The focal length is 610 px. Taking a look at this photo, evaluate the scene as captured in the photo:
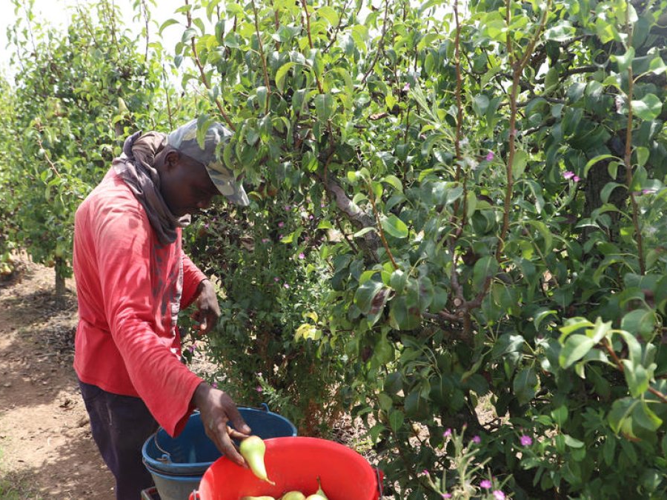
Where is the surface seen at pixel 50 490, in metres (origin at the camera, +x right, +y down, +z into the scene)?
(-1.69, 1.44, 3.57)

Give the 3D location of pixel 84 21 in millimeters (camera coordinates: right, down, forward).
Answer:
(-1728, -1582, 4148)

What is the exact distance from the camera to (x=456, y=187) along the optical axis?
1.29 metres

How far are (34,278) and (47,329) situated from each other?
8.73 ft

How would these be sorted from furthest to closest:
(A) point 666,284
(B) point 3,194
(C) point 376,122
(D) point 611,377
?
(B) point 3,194 → (C) point 376,122 → (D) point 611,377 → (A) point 666,284

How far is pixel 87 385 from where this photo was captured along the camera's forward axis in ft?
7.33

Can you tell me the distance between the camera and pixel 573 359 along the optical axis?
35.1 inches

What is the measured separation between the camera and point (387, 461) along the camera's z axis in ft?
6.49

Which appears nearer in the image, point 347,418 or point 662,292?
point 662,292

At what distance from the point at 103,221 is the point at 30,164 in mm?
3989

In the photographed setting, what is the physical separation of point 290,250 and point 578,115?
1.74 meters

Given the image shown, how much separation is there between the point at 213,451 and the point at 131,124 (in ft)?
7.26

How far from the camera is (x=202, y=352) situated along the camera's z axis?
433 centimetres

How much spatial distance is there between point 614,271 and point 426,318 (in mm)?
479

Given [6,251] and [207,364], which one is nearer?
[207,364]

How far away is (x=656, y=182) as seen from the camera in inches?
47.5

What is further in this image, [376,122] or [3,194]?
[3,194]

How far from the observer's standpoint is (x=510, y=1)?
4.69 ft

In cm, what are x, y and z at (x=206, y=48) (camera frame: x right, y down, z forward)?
(-38, -60, 180)

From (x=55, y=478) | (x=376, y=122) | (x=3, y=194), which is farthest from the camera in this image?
(x=3, y=194)

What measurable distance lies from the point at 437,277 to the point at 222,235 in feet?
6.06

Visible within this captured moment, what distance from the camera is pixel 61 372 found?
5.35 metres

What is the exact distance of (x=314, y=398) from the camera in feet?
10.2
